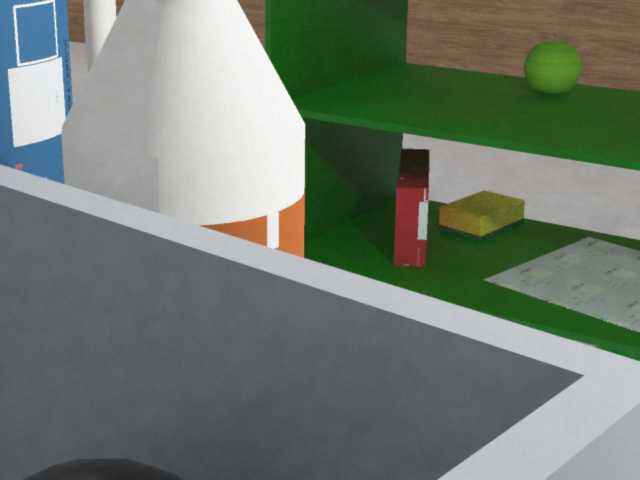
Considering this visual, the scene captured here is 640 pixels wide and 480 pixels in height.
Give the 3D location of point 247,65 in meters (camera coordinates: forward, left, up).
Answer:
(0.280, 0.018, 0.043)

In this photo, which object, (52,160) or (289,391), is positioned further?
(52,160)

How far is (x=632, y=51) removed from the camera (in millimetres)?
3540

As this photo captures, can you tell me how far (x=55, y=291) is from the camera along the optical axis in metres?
0.244

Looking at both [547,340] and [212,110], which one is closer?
[547,340]

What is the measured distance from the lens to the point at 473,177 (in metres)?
2.925

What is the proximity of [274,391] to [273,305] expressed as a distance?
0.017 m

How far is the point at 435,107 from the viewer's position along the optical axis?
1.218 metres

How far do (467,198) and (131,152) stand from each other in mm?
1160

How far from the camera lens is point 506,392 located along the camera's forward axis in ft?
0.566

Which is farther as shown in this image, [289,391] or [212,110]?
[212,110]

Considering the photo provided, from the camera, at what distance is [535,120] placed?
1.167m

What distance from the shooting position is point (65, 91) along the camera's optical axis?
1.189 feet

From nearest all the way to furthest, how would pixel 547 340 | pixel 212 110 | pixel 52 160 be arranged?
pixel 547 340
pixel 212 110
pixel 52 160

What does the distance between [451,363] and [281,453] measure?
0.153ft

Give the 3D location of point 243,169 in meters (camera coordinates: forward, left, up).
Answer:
(0.274, 0.019, 0.017)

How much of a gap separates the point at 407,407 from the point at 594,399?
39 millimetres

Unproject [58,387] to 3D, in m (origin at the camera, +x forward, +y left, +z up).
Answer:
(0.253, 0.059, -0.033)

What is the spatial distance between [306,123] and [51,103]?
938 millimetres

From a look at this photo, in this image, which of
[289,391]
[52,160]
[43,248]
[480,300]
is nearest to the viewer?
[289,391]

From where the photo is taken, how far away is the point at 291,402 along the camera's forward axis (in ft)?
0.670

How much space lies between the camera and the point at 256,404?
211mm

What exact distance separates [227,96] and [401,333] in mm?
110
